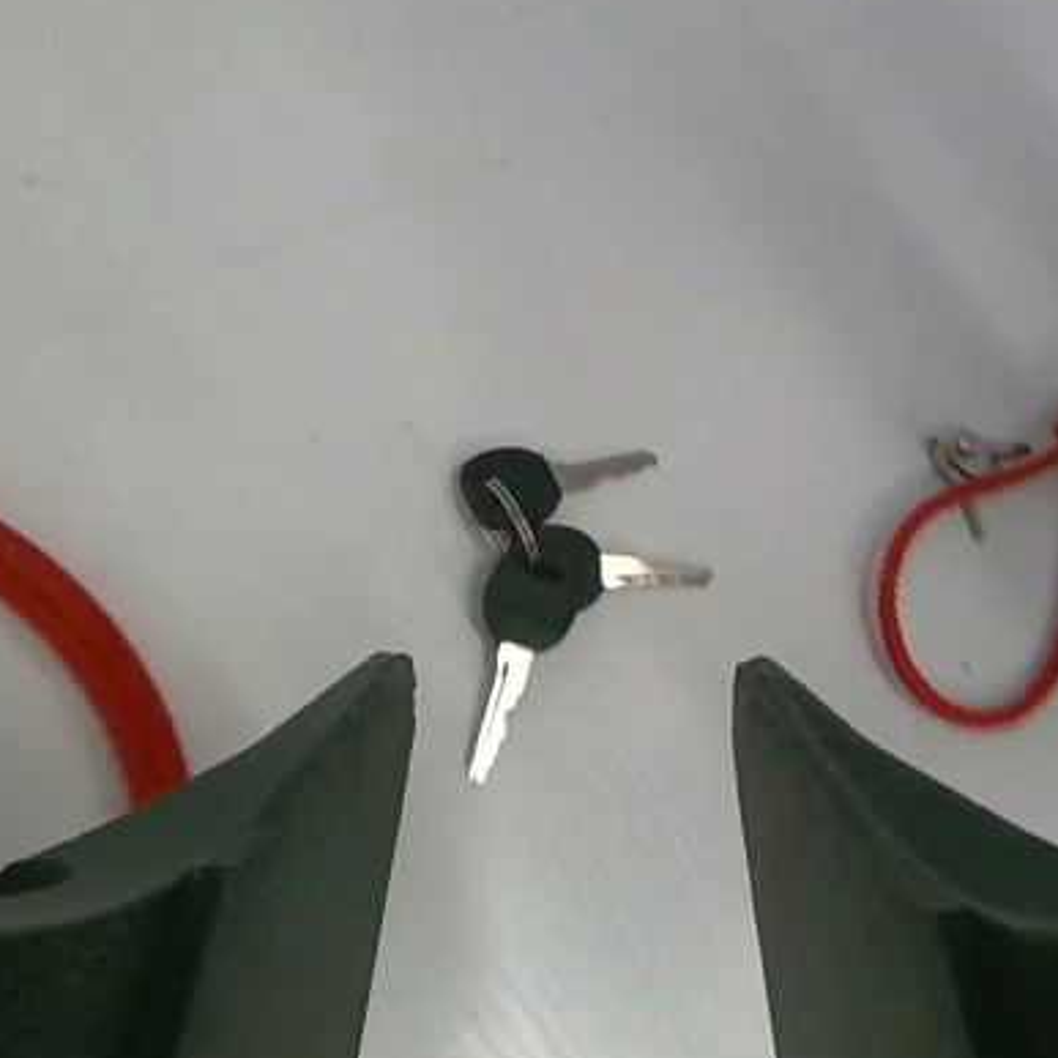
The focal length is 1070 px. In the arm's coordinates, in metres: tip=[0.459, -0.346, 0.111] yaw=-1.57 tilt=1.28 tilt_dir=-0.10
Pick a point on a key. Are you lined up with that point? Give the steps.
Key: at (537, 482)
Going straight down, the gripper lands at: (426, 786)
Offset right in the picture ~ 0.020 m
Offset up in the picture ~ 0.073 m
Picture right, in the arm's axes = (cos(yaw), sin(yaw)) = (cos(-1.57), sin(-1.57)) = (0.001, -1.000)
Picture up, in the arm's axes = (-sin(yaw), cos(yaw)) = (1.000, 0.001)
Move = offset right * picture right + offset up * picture up = 0.020 * (0.001, -1.000) + 0.073 * (1.000, 0.001) = (0.073, -0.020) m
New position = tip + move = (0.459, -0.346) + (0.073, -0.020) = (0.532, -0.366) m
Distance to move = sqrt(0.073**2 + (-0.020)**2) = 0.076 m
Lined up (within 0.02 m)? 0.076 >= 0.02, so no
